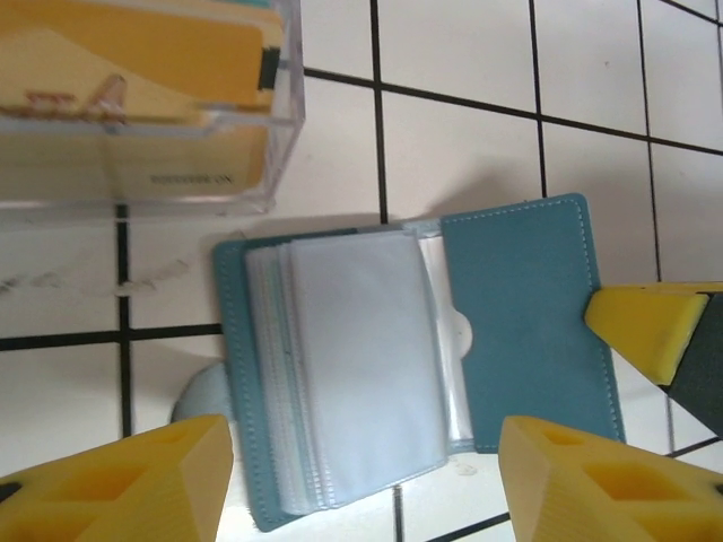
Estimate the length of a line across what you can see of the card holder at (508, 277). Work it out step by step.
Real span ≈ 13.8 cm
Edge pixels: (231, 389), (589, 331)
Span in the image = √((589 - 231)² + (389 - 331)²) = 363 px
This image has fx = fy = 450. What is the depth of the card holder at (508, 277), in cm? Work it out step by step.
Distance = focal length × real span / span in the image = 450 × 13.8 / 363 = 17.1 cm
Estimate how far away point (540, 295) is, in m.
0.18
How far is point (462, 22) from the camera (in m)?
0.22
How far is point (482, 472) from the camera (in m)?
0.20
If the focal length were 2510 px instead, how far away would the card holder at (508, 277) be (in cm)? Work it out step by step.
Distance = focal length × real span / span in the image = 2510 × 13.8 / 363 = 95.4 cm
